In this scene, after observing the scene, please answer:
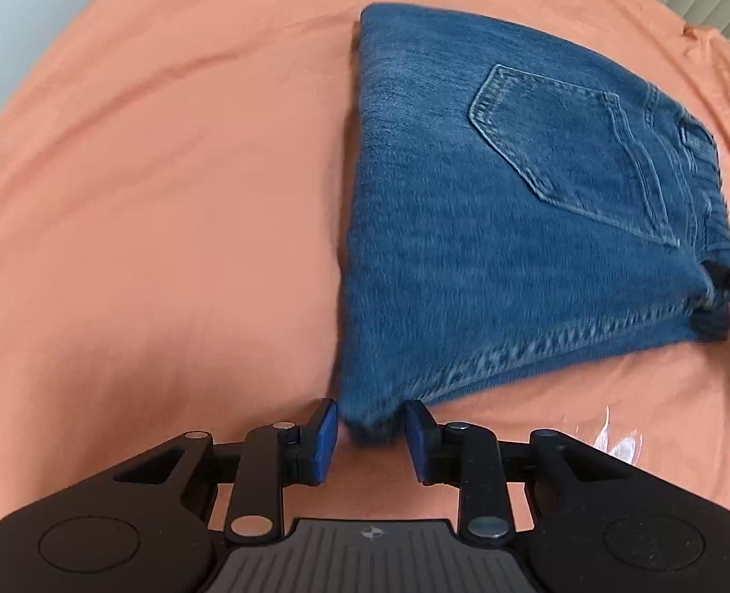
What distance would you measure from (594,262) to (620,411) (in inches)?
2.88

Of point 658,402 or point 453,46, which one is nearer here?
point 658,402

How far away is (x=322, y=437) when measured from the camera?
0.104m

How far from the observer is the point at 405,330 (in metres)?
0.140

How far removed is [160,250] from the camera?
14.3 centimetres

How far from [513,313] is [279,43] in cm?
19.9

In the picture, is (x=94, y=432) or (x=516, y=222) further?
(x=516, y=222)

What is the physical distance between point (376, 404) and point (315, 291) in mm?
47

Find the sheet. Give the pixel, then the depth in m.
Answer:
(615, 433), 0.157 m

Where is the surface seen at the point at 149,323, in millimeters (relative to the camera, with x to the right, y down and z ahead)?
(-78, 9, 132)

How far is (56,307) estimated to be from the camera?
0.125m

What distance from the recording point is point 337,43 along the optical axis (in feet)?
0.699

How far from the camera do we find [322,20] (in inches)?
8.73

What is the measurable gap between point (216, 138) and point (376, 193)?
0.081 metres

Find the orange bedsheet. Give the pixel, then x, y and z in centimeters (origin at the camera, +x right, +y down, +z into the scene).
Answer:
(154, 196), at (-8.9, -4.3, 15.2)

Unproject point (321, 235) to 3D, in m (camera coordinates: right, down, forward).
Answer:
(-0.017, -0.024, 0.160)

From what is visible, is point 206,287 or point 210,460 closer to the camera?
point 210,460

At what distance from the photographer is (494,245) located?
15.7 centimetres

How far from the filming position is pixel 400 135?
0.168 metres
